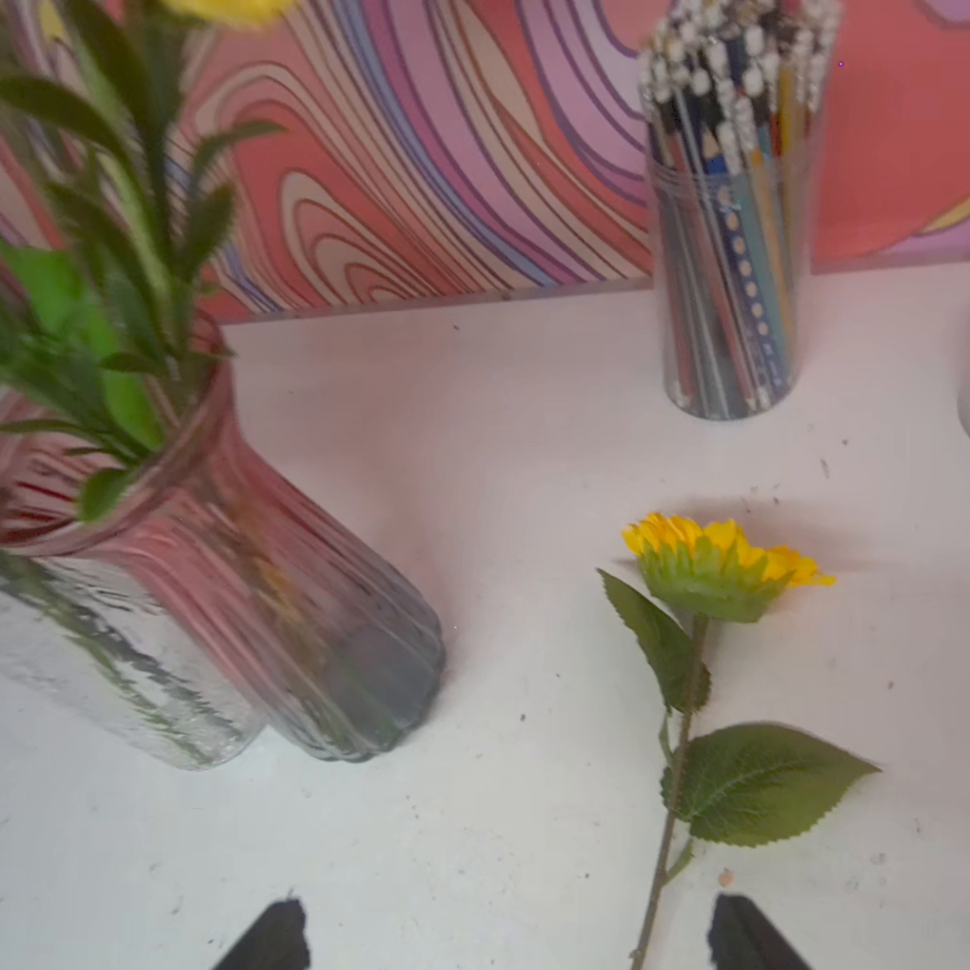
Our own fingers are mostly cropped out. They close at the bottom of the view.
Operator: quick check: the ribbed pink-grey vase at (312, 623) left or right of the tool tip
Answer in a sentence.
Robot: To grasp the ribbed pink-grey vase at (312, 623), the jaws have to slide left.
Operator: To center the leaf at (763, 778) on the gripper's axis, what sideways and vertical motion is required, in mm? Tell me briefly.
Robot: Shift 110 mm right and 118 mm down.
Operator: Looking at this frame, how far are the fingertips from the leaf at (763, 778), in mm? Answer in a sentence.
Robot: The Euclidean distance from the gripper fingertips to the leaf at (763, 778) is 225 mm.
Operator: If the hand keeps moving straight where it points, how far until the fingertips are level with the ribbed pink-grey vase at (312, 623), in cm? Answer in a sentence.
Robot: The along-axis distance from the fingertips to the ribbed pink-grey vase at (312, 623) works out to 18.5 cm.
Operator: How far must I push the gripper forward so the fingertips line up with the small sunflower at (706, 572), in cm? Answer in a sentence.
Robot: In the pointing direction, the distance still to close between the jaws and the small sunflower at (706, 572) is 20.8 cm.
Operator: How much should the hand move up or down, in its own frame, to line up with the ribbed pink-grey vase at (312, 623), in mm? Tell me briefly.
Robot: You'd move 62 mm down.
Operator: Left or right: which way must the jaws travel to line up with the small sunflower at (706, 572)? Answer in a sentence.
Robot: From the hand's current position, the small sunflower at (706, 572) is to the right.
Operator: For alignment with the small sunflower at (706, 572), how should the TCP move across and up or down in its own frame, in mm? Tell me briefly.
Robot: Move 89 mm right and 49 mm down.
